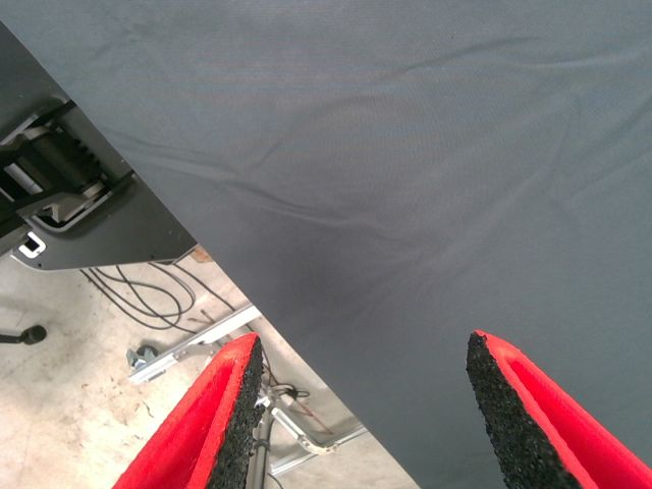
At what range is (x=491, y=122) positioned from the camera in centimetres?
28.7

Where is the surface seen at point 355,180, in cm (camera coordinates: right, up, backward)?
(2.0, 5.4, -30.3)

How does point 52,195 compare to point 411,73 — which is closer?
point 411,73

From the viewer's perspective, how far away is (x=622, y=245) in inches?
13.24

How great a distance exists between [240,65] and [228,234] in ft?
0.414

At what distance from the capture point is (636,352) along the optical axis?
39.3 centimetres

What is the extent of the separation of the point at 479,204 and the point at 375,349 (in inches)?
6.46

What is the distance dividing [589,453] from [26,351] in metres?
1.880

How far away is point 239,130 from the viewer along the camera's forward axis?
28.2cm

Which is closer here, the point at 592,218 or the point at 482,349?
the point at 482,349

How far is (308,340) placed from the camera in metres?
0.367

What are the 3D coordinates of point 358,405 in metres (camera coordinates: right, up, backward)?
(0.031, -0.161, -0.407)

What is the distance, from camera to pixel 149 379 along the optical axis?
144.0cm

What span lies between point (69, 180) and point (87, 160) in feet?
0.255

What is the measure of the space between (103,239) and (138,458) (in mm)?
993

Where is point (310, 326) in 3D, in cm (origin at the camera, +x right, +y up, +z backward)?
(-1.7, -6.9, -36.0)

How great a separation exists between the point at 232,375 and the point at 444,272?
0.943ft

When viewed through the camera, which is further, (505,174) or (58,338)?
(58,338)

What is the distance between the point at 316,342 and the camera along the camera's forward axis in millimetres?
369

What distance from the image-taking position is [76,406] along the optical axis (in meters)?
1.615

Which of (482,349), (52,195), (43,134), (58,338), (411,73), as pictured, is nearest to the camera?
(482,349)

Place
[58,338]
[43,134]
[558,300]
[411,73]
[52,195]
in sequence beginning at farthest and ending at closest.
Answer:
1. [58,338]
2. [43,134]
3. [52,195]
4. [558,300]
5. [411,73]

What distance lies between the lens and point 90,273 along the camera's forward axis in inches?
52.85
